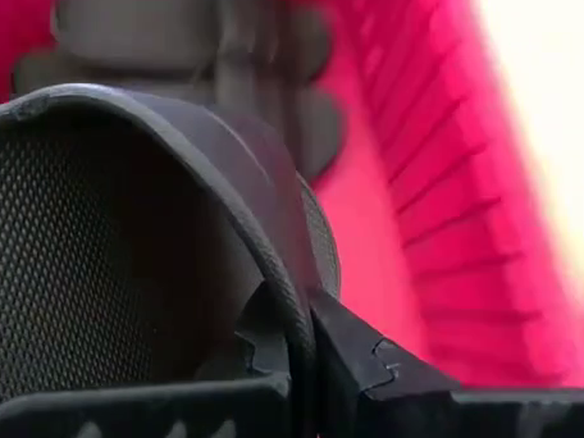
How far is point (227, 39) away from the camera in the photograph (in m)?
0.379

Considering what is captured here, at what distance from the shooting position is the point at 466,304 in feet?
1.090

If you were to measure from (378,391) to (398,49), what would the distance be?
344mm

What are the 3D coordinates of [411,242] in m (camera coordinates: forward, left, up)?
(0.397, -0.111, -0.022)

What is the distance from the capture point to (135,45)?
35.9cm

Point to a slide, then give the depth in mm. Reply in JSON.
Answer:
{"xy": [37, 247], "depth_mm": 127}

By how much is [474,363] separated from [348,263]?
13.9 centimetres

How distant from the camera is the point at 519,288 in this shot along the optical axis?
10.64 inches

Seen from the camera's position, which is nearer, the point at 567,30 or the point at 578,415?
the point at 578,415

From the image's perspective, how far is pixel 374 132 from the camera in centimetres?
43.1

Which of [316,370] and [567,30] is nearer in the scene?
[316,370]

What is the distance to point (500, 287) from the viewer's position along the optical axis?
28.8cm

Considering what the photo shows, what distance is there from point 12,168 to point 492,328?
1.007ft

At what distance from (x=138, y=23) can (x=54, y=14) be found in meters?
0.073

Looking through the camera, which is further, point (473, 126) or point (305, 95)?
point (305, 95)

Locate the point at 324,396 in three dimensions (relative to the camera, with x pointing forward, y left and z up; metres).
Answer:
(0.080, -0.006, -0.034)

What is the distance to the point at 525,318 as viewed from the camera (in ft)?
0.882

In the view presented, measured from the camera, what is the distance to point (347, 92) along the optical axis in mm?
439
